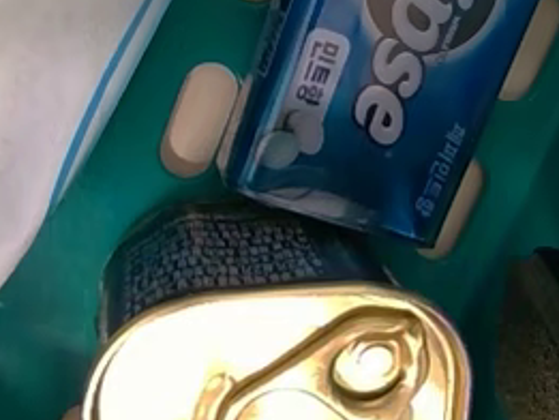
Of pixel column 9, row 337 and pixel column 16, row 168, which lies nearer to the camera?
pixel column 16, row 168
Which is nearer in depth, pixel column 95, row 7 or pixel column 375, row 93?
pixel column 95, row 7
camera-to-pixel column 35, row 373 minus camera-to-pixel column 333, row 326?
4.7cm
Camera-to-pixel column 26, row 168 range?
11.4cm
